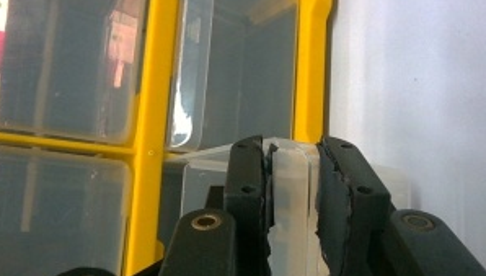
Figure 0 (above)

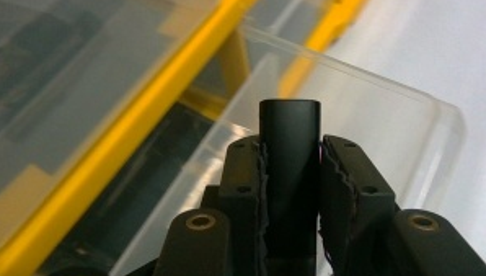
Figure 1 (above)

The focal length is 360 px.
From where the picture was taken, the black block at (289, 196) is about 9.0 cm away.
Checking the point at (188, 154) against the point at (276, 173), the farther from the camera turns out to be the point at (188, 154).
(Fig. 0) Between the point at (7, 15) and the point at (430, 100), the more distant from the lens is the point at (430, 100).
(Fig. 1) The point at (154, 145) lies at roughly 22.5 cm from the camera.
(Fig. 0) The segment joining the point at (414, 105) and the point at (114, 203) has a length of 15.3 cm.
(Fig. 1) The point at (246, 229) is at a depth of 7.3 cm.
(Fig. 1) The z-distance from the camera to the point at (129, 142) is 11.6 cm.
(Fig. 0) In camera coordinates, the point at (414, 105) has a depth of 17.9 cm.
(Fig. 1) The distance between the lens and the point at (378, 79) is 25.3 cm.
